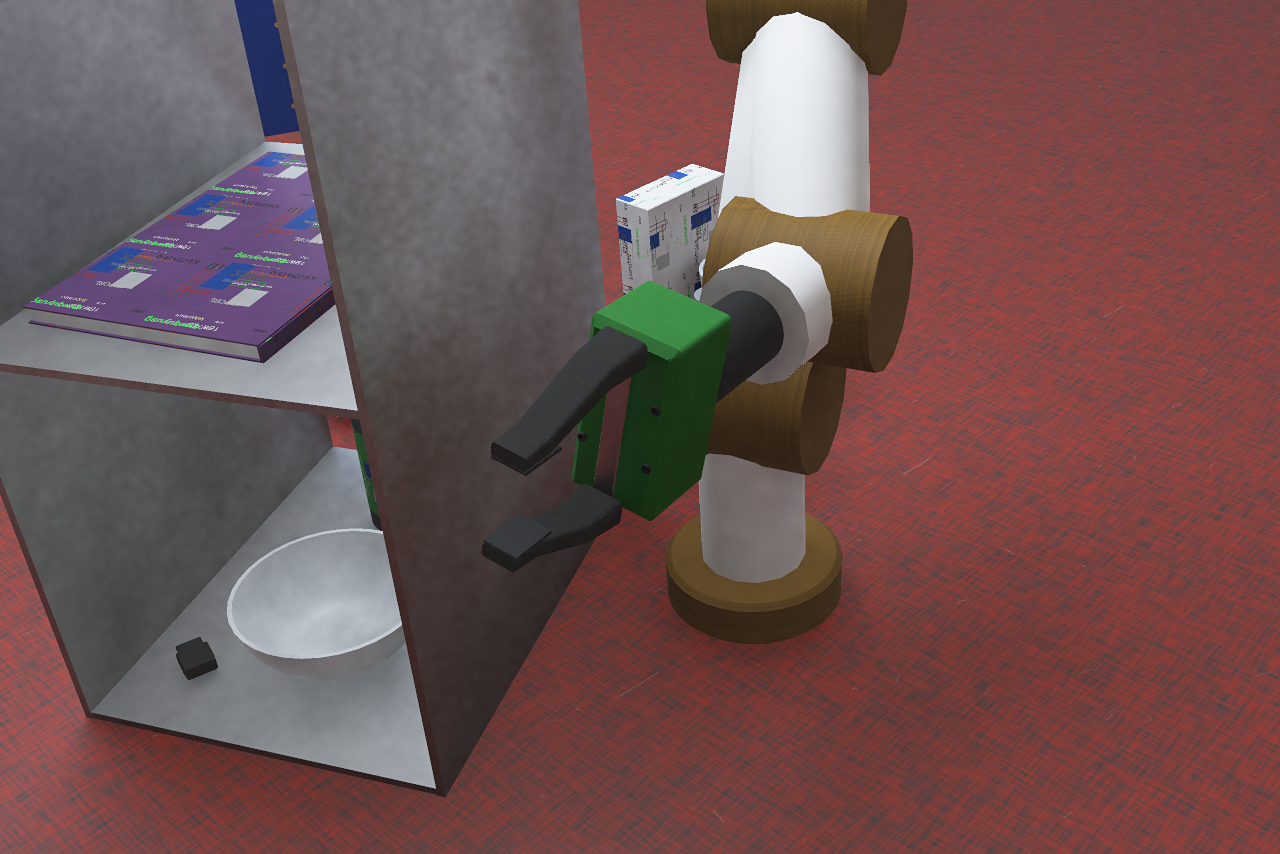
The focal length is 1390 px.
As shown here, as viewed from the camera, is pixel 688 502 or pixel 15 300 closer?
pixel 15 300

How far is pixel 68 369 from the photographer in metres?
0.741

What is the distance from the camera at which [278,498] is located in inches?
42.79

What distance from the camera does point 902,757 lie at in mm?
833

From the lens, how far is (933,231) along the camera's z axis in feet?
4.713

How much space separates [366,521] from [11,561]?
27.1 cm

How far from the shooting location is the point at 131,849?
81.3 centimetres

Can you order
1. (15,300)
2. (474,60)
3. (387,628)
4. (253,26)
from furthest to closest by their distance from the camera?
1. (253,26)
2. (387,628)
3. (15,300)
4. (474,60)

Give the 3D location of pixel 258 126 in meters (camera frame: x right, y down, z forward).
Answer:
(-0.275, -0.216, 1.002)

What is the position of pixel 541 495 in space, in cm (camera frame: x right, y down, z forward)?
(-6.5, 4.5, 92.0)

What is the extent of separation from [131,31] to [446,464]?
1.144ft

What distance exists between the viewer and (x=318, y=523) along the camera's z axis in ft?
3.495

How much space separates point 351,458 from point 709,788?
0.460 m

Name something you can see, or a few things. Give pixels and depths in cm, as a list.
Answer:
- bowl [320, 606]: 96.8 cm
- book [210, 271]: 80.7 cm

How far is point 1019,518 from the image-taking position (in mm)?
1022

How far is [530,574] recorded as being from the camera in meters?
0.918

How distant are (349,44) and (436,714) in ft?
1.253

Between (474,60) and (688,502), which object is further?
(688,502)
